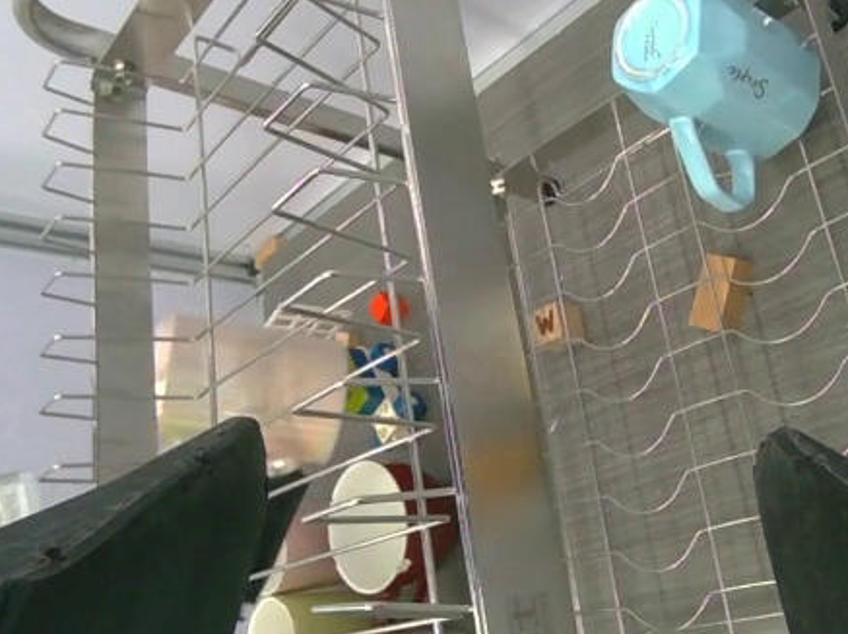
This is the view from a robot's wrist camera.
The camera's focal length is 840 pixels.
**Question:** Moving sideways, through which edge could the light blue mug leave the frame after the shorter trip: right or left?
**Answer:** right

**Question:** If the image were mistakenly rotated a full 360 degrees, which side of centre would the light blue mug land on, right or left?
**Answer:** right

